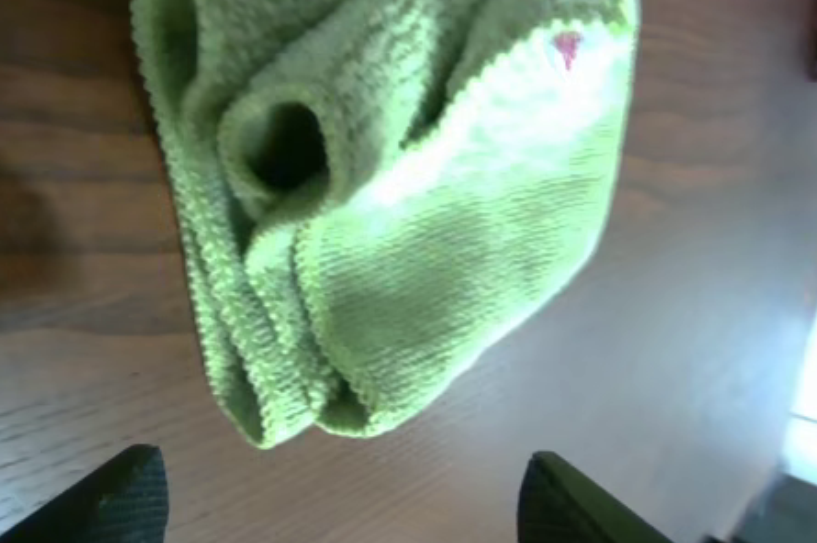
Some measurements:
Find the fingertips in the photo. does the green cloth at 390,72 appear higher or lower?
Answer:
Higher
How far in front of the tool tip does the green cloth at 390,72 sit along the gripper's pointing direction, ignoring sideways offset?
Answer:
1.3 inches
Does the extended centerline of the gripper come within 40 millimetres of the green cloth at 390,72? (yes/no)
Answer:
No
